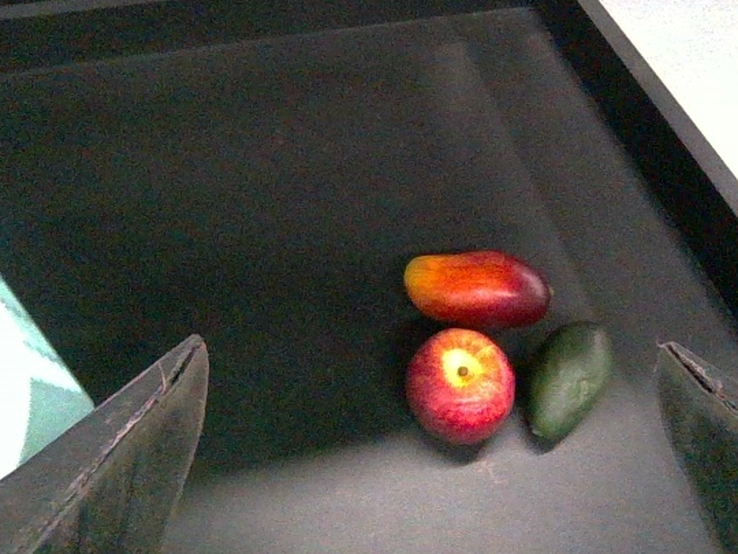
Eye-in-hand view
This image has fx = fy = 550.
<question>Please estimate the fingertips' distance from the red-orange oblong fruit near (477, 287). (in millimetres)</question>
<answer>360 millimetres</answer>
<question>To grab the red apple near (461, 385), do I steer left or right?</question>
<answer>right</answer>
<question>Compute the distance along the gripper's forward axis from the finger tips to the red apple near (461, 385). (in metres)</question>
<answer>0.207 metres</answer>
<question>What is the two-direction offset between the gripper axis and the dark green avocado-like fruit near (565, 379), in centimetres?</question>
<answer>12.6 centimetres right and 22.6 centimetres down</answer>
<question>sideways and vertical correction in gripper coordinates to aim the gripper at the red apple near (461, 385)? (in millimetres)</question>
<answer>45 millimetres right and 215 millimetres down</answer>
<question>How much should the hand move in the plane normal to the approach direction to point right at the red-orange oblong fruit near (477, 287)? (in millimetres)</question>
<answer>68 millimetres right and 194 millimetres down</answer>
